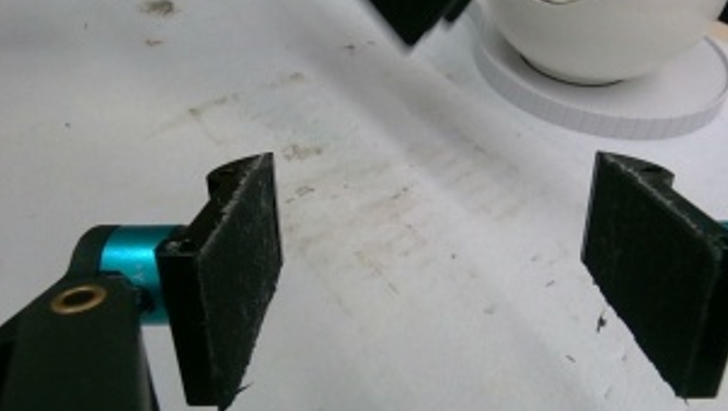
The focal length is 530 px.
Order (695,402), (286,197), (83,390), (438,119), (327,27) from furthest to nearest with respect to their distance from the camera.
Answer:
(327,27) → (438,119) → (286,197) → (695,402) → (83,390)

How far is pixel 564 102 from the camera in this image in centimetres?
30.4

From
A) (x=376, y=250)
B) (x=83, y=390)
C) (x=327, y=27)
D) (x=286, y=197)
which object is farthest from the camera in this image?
(x=327, y=27)

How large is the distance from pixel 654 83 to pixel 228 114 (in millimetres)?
262

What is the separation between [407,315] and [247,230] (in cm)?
13.0

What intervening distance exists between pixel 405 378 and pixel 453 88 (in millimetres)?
204

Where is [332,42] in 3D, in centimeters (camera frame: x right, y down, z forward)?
(-2.2, -11.6, 38.0)

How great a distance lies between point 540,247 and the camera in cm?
24.2

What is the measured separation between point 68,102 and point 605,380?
32.6 centimetres

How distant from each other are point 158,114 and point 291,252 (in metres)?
0.139

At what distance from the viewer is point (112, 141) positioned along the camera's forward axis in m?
0.299

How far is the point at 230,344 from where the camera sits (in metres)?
0.088

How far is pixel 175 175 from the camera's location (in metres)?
0.279

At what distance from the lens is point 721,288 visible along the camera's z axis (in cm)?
7.2

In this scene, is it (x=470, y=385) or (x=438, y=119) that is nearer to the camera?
(x=470, y=385)

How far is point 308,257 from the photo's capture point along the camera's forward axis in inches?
9.41

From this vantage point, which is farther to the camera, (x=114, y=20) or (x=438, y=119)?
(x=114, y=20)

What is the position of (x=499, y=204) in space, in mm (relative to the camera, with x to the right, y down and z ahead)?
(69, -1, 262)

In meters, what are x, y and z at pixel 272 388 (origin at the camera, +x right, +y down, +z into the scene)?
(-0.034, 0.068, 0.195)

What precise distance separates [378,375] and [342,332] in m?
0.024

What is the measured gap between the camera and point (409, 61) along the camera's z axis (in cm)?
36.0

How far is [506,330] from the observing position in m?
0.210

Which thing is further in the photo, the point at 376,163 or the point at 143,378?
the point at 376,163
